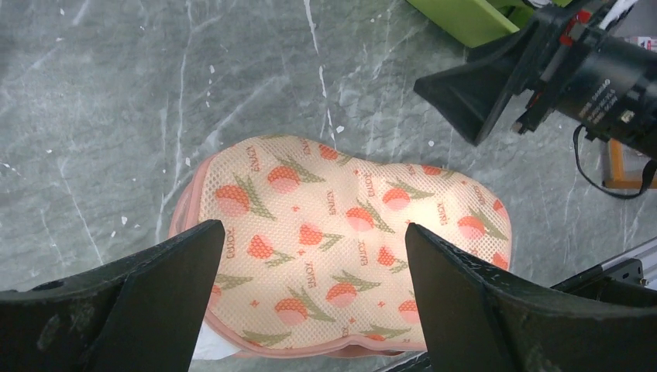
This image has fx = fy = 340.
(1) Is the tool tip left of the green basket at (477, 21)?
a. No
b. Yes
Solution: b. Yes
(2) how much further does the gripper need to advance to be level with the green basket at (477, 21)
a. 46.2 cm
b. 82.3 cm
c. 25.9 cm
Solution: c. 25.9 cm
